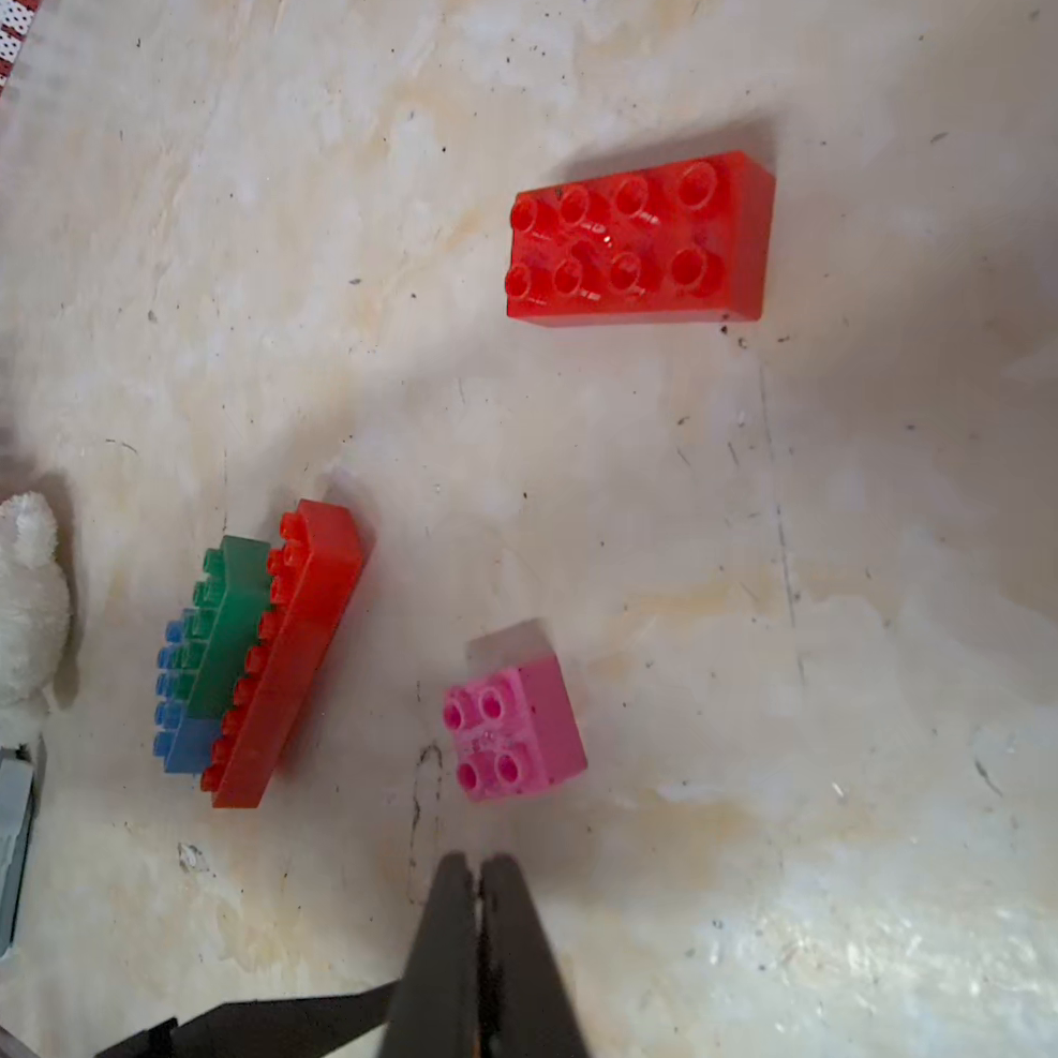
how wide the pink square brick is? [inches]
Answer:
Looks like 1.4 inches.
